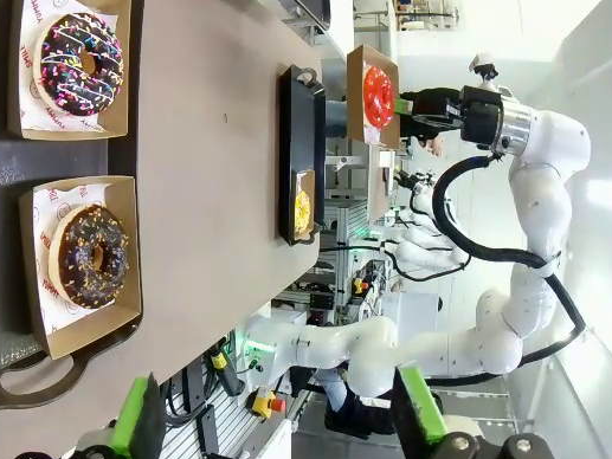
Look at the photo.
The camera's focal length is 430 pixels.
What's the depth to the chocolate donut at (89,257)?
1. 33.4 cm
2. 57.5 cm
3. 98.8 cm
1.

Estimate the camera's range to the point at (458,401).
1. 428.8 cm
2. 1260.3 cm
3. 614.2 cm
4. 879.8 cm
1.

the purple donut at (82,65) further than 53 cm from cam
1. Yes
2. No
2.

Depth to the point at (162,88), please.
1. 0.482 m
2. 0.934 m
1.

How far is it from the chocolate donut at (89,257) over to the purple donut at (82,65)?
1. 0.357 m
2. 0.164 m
2.

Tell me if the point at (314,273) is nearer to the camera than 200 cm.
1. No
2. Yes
1.

